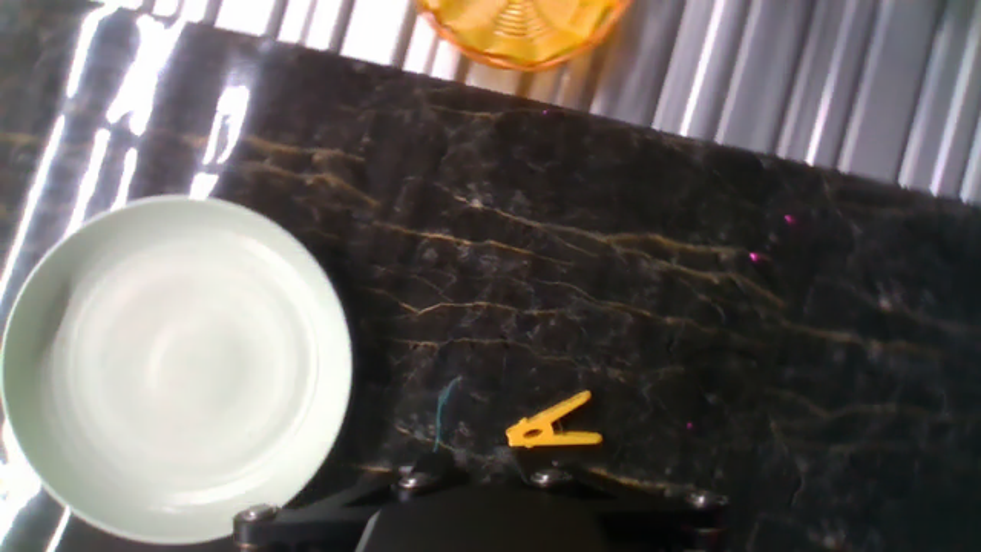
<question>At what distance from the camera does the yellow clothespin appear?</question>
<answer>approx. 407 millimetres</answer>
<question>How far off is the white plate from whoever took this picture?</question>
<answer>approx. 405 millimetres</answer>
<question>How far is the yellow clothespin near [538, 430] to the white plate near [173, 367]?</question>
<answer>approx. 216 millimetres</answer>
